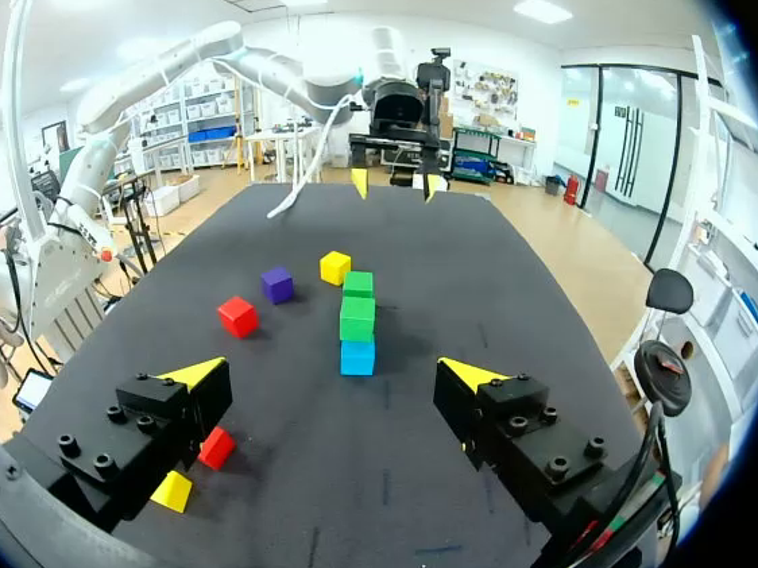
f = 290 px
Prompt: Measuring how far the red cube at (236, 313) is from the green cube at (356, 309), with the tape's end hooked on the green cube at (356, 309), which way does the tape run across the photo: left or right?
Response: left

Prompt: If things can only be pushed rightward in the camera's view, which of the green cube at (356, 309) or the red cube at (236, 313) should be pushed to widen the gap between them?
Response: the green cube

